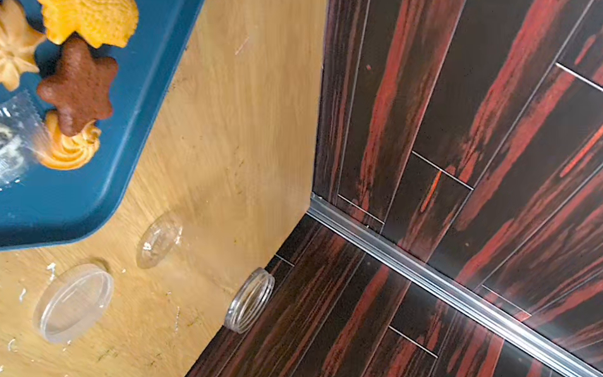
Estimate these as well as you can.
Seen from the camera, pixel [579, 101] lies at a depth of 0.441 metres.
Of pixel [105, 323] and pixel [464, 204], the lower depth value goes to pixel [105, 323].
The distance from the camera to pixel [403, 66] is 0.561 metres.
